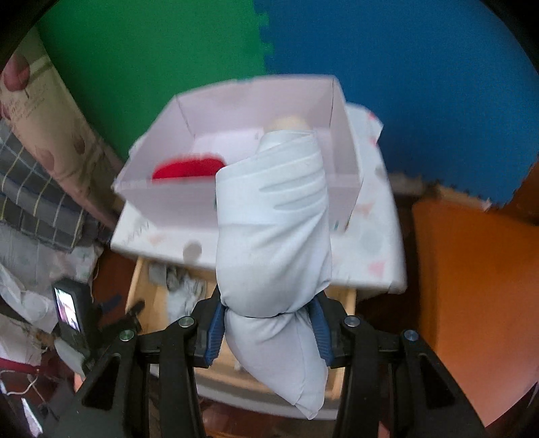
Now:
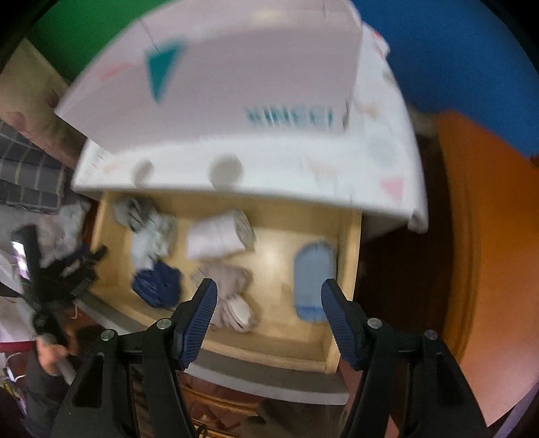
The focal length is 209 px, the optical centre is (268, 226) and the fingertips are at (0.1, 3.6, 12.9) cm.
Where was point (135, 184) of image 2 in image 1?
[184, 260]
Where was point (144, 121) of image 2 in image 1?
[197, 214]
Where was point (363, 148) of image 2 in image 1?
[358, 241]
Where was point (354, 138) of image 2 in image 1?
[352, 235]
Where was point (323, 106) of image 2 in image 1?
[332, 219]
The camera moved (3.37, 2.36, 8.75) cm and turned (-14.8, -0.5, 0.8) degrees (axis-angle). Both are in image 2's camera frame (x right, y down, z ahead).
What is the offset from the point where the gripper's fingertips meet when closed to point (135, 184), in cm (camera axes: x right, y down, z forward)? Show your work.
Match in image 1: (184, 260)
Lens distortion: too large to triangulate
Estimated depth ~ 19.6 cm
Right of the camera ~ -14.9 cm
Down from the camera ~ -4.7 cm
From the fingertips = (right, down, depth) - fingertips = (-14.9, -4.7, 19.6) - (0.1, 3.6, 12.9) = (-15.0, -8.3, 6.7) cm
Between the fingers? no
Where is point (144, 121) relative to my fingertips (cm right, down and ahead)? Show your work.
Match in image 1: (197, 214)
Lens distortion: too large to triangulate
Estimated depth ~ 15.7 cm
Right of the camera ~ -12.2 cm
Down from the camera ~ -10.3 cm
From the fingertips = (right, down, depth) - fingertips = (-12.2, -10.3, 15.7) - (0.1, 3.6, 12.9) = (-12.3, -13.9, 2.8) cm
Between the fingers? no
